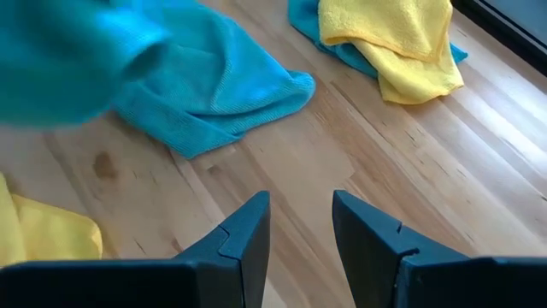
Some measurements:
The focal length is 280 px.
### What's the forward offset of the teal-blue microfiber towel at (220, 90) from the fingertips along the tool axis?
(1) 262 mm
(2) 178 mm
(3) 121 mm
(2)

### Measure how far the teal-blue microfiber towel at (220, 90) sits above or below the gripper's centerline in the wrist view. (Unit: mm)
19 mm up

### I want to touch the yellow towel at (396, 29). How should I move, in my own frame?
(1) 114 mm left, 77 mm down, 227 mm forward
(2) 114 mm right, 77 mm down, 227 mm forward
(3) 114 mm left, 77 mm up, 227 mm forward
(4) 114 mm right, 77 mm up, 227 mm forward
(4)

### In the left-right direction, how far is the teal-blue microfiber towel at (220, 90) from the fingers?
(1) 67 mm left
(2) 67 mm right
(1)

